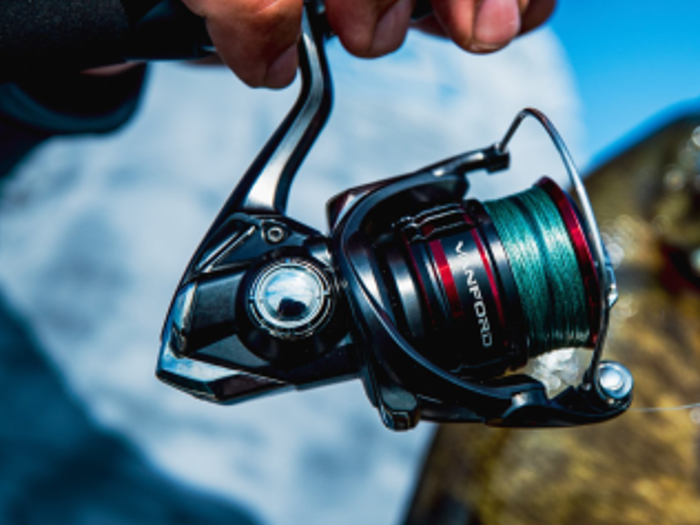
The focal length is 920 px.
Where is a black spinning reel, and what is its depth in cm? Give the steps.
Pixel: (397, 289)
Opposite edges: (189, 266), (610, 306)
Size in the image = sqrt((610 - 189)**2 + (306 - 266)**2) = 423 px
Actual size ~ 10.4 cm
Depth = focal length * actual size / size in the image = 920 * 10.4 / 423 = 22.6 cm
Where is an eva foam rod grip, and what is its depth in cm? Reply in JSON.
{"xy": [109, 21], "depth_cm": 25.7}
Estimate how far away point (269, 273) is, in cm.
21.8
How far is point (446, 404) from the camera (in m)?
0.219
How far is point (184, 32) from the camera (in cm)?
26.0
